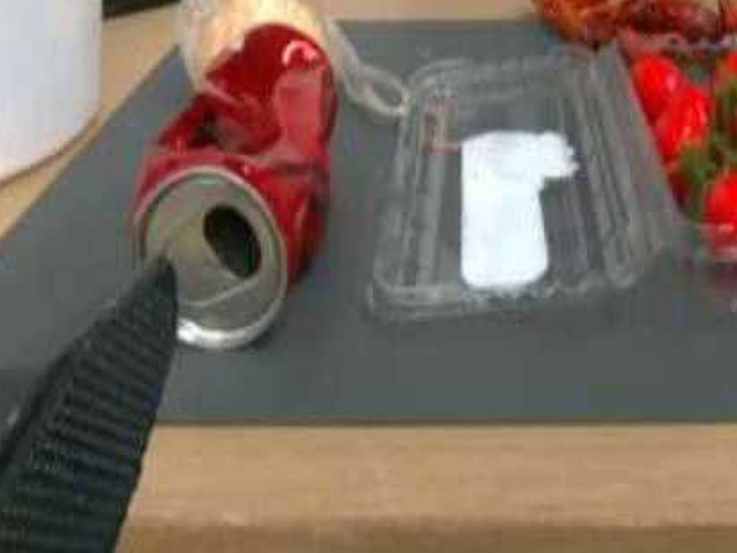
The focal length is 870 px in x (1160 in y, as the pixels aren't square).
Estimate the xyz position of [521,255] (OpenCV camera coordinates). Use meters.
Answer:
(0.062, -0.006, 0.344)

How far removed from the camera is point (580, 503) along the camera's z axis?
9.58 inches

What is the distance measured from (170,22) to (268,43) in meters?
0.324

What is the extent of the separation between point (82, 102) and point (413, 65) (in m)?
0.199

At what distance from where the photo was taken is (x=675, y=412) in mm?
268

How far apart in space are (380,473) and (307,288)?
0.100 metres

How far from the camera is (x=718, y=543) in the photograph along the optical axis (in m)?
0.233

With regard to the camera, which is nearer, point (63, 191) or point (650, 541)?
point (650, 541)

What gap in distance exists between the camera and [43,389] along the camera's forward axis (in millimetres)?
91

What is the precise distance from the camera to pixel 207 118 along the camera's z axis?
33.5 centimetres

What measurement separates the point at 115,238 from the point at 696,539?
0.872 ft

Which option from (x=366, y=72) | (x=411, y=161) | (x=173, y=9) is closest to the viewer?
(x=411, y=161)

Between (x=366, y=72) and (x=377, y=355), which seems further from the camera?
(x=366, y=72)

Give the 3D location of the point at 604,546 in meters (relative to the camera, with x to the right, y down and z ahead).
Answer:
(0.065, 0.055, 0.238)

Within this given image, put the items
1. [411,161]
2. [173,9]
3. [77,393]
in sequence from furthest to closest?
[173,9]
[411,161]
[77,393]

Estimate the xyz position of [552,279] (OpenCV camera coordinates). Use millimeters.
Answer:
(71, 1, 330)

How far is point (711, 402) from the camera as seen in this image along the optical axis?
0.890 ft

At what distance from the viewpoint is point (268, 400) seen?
292mm

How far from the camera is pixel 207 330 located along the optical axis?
0.318 metres

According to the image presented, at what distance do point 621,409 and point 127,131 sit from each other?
0.323 meters

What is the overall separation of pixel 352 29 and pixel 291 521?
0.429m

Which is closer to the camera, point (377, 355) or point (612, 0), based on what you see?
point (377, 355)

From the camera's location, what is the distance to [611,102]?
406 millimetres
